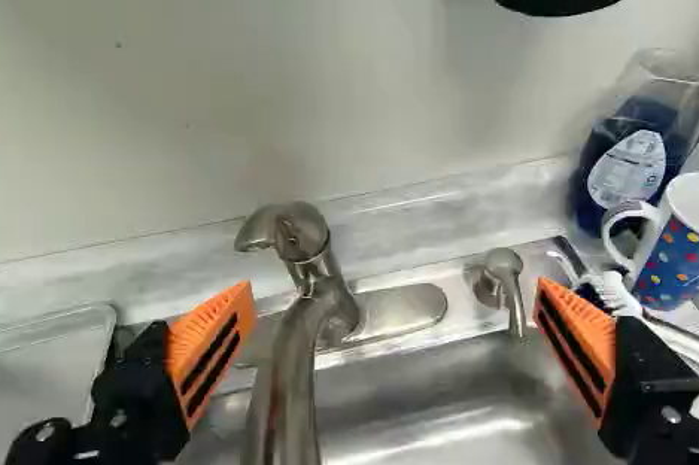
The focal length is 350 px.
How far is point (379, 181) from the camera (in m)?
0.416
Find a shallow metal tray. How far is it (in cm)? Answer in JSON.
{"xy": [14, 409], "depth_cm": 37.8}
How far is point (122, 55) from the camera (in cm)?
26.7
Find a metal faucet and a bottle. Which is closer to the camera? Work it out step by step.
Metal faucet: at (289, 415), depth ≈ 17.4 cm
Bottle: at (631, 170), depth ≈ 35.7 cm
Depths: 17.4 < 35.7
Closer: metal faucet
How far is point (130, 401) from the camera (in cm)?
10.2
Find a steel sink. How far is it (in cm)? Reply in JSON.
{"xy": [452, 452], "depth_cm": 48.4}
